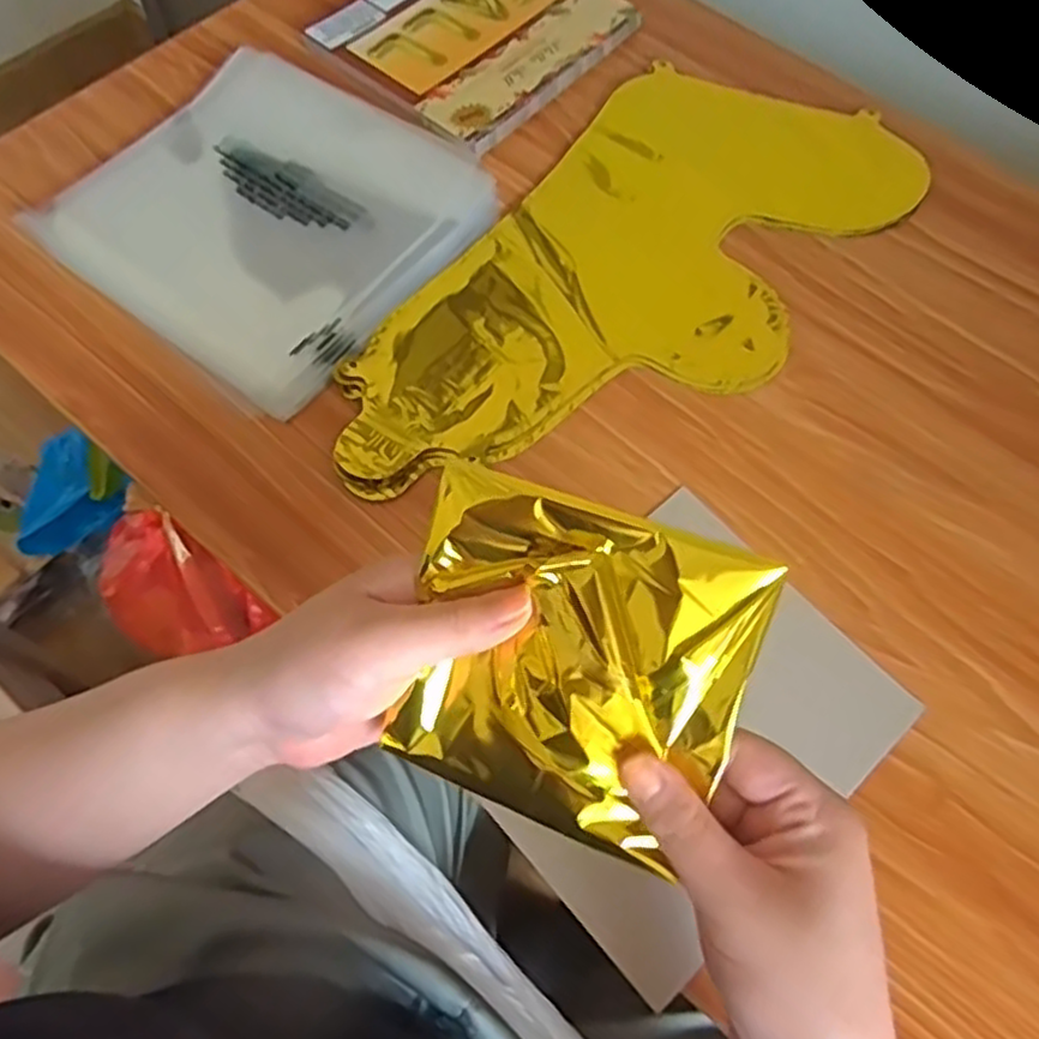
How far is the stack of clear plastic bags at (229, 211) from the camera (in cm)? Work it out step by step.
Opposite edges: (152, 331), (382, 110)
Physical span ~ 19.8 cm
Apparent span = sqrt((382 - 152)**2 + (331 - 110)**2) = 319 px
Focal length ~ 800 px
Distance from the camera = focal length * physical span / apparent span = 800 * 19.8 / 319 = 49.7 cm
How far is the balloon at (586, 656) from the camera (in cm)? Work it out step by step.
Opposite edges: (419, 582), (746, 689)
Physical span ~ 12.4 cm
Apparent span = sqrt((746 - 419)**2 + (689 - 582)**2) = 344 px
Distance from the camera = focal length * physical span / apparent span = 800 * 12.4 / 344 = 28.8 cm
